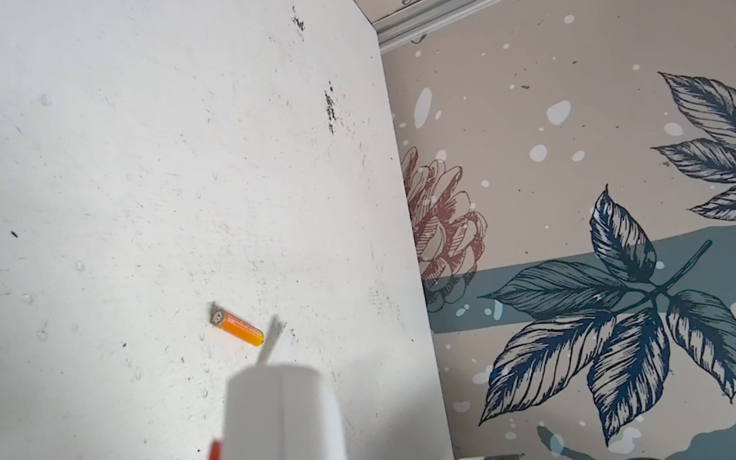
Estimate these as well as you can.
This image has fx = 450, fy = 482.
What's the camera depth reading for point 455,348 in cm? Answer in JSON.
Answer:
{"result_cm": 80.3}
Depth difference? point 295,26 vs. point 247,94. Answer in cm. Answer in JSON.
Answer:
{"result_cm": 12.5}
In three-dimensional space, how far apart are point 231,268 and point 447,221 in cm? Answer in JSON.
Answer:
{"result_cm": 57.9}
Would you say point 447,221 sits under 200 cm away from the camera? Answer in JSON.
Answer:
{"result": true}
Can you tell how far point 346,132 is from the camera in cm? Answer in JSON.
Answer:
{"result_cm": 55.9}
